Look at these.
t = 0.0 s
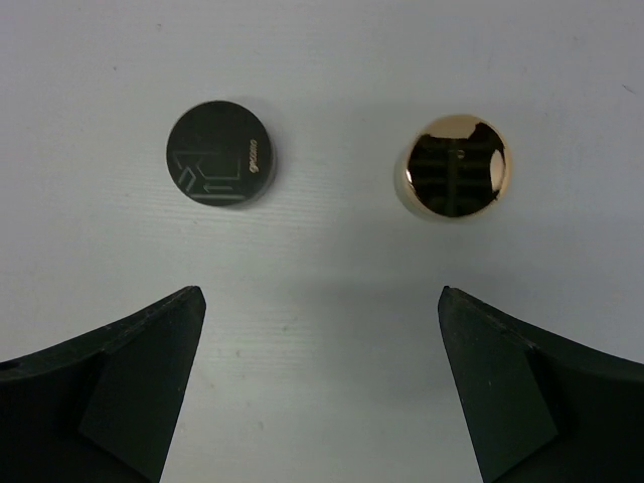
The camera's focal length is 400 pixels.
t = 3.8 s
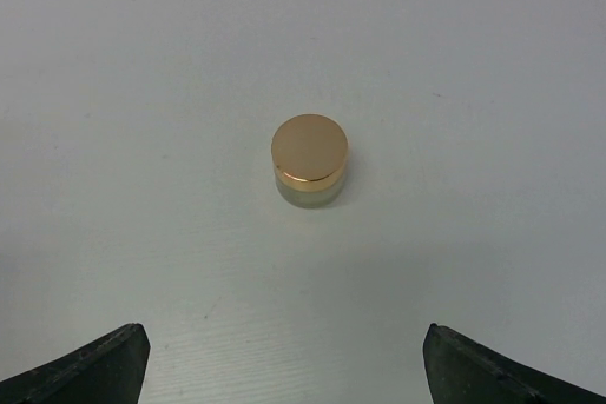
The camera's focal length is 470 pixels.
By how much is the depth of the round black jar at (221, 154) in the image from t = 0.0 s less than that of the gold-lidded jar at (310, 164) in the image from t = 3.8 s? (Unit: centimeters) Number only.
9.5
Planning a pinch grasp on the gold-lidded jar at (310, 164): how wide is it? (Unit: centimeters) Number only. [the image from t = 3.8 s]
5.3
